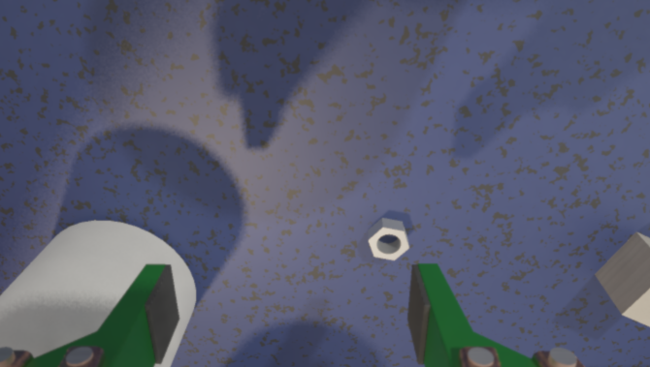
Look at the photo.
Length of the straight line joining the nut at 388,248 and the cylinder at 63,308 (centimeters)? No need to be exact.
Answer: ~11 centimeters
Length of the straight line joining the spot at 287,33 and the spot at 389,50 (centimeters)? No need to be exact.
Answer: ~3 centimeters
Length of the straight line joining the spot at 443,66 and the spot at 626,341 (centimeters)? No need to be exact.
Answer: ~14 centimeters
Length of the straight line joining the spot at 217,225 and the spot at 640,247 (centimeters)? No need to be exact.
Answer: ~15 centimeters
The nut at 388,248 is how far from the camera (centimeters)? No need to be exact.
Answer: ~18 centimeters
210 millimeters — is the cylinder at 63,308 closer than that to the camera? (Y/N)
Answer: Y
